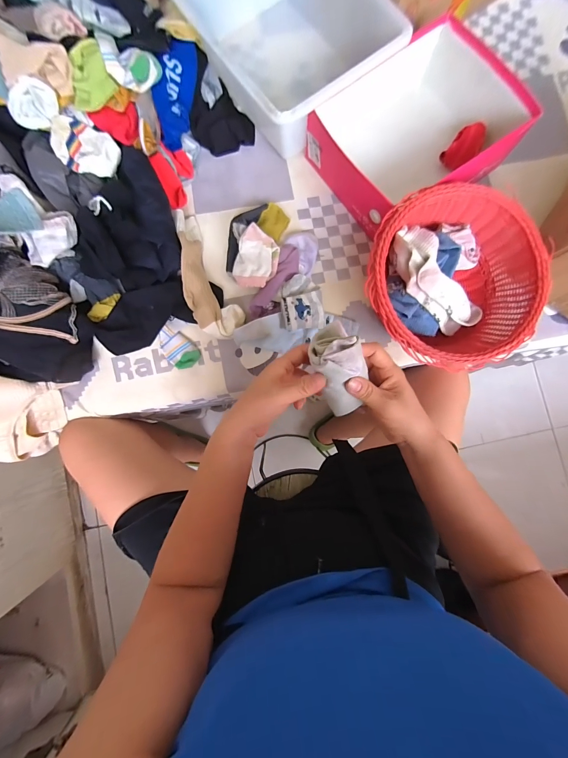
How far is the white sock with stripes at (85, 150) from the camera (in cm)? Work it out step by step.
Edge pixels: (50, 131), (119, 164)
True span ≈ 12.1 cm
Span in the image = √((119 − 50)² + (164 − 131)²) = 76 px
Focal length ≈ 300 px
Distance from the camera = focal length × true span / span in the image = 300 × 12.1 / 76 = 47.8 cm
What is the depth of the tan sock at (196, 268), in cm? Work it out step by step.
Edge pixels: (174, 216), (233, 333)
True span ≈ 23.3 cm
Span in the image = √((233 − 174)² + (333 − 216)²) = 131 px
Distance from the camera = focal length × true span / span in the image = 300 × 23.3 / 131 = 53.4 cm
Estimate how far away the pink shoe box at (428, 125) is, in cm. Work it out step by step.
Edge pixels: (335, 196), (506, 65)
True span ≈ 39.2 cm
Span in the image = √((506 − 335)² + (196 − 65)²) = 215 px
Distance from the camera = focal length × true span / span in the image = 300 × 39.2 / 215 = 54.7 cm
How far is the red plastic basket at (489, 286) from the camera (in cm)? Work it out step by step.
Edge pixels: (458, 182), (458, 369)
True span ≈ 31.7 cm
Span in the image = 369 − 182 = 187 px
Distance from the camera = focal length × true span / span in the image = 300 × 31.7 / 187 = 50.9 cm
